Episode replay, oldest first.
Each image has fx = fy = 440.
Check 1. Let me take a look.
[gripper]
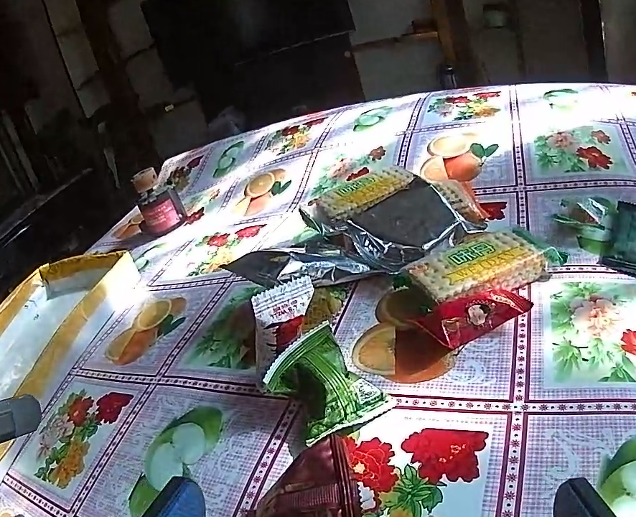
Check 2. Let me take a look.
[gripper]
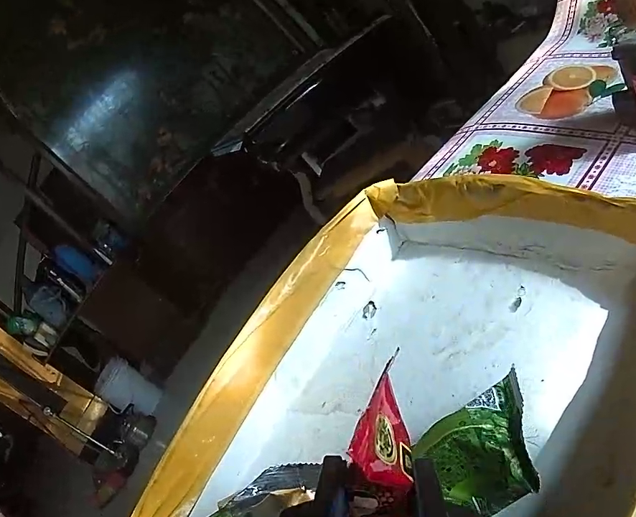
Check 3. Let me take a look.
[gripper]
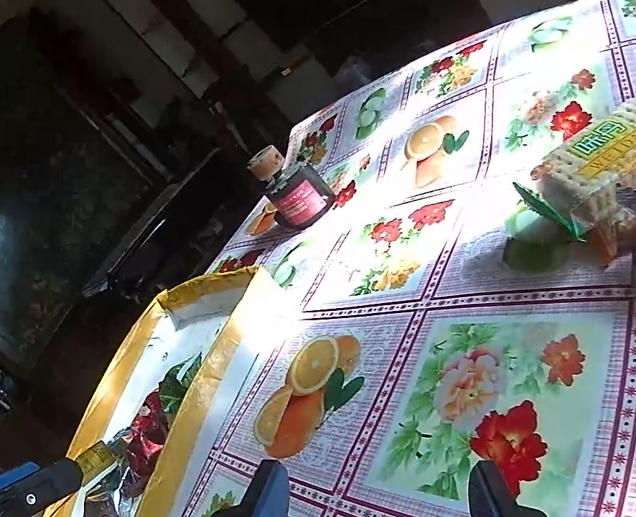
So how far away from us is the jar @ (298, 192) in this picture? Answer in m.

0.447

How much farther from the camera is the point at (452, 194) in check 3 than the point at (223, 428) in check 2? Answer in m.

0.109

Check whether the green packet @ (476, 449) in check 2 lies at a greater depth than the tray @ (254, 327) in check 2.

no

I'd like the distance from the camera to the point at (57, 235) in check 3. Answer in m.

2.810

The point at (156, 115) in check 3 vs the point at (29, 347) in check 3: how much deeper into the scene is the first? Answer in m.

0.882

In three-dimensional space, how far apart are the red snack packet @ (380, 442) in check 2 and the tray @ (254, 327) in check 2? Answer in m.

0.126

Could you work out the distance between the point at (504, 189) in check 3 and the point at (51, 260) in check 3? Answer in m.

3.184

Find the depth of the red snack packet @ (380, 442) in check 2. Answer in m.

0.108

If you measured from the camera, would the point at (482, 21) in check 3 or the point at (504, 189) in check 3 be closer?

point at (504, 189) in check 3

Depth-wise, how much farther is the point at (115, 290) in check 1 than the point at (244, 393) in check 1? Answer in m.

0.174

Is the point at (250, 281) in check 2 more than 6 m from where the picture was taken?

no

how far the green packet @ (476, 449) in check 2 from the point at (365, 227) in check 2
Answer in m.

0.151

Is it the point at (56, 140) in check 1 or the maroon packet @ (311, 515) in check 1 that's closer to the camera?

maroon packet @ (311, 515) in check 1

